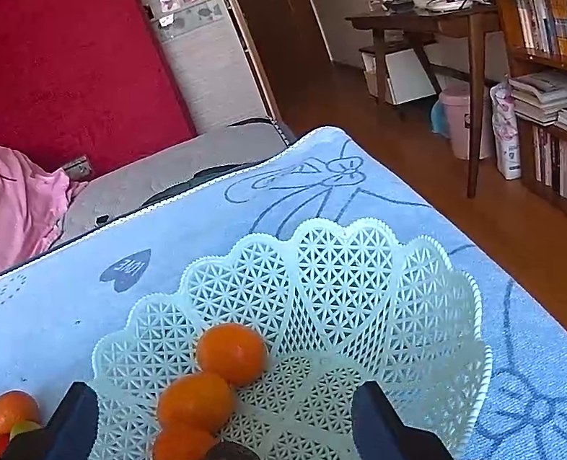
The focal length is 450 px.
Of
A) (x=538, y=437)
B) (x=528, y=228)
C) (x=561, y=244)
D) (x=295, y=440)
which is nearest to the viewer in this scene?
(x=538, y=437)

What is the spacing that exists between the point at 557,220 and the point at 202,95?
8.581 feet

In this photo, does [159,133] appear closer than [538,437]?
No

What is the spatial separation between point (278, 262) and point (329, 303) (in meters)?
0.04

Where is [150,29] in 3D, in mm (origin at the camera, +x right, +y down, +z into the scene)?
(-873, -1423, 2775)

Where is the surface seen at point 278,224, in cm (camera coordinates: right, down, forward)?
(-0.5, -0.5, 41.1)

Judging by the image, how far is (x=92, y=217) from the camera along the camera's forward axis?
5.670 ft

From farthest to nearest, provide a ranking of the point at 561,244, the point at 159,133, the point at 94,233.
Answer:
the point at 159,133 > the point at 561,244 > the point at 94,233

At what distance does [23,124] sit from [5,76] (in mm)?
409

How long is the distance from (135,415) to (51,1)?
3232 millimetres

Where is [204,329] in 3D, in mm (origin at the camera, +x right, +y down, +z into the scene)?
(-51, 64, 279)

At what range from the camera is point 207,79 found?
3.23 meters

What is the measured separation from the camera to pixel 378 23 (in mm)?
2110

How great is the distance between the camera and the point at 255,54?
3.33 metres

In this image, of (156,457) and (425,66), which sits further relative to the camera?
(425,66)

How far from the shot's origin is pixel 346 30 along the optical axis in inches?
166.96

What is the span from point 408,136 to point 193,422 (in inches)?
100.29

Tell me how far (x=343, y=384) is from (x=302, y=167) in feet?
1.03

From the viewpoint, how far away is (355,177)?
454 mm

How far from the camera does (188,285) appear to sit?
0.28m

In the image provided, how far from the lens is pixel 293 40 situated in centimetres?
520.9

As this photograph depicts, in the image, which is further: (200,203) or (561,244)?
(561,244)

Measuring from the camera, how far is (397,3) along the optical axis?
188.3cm
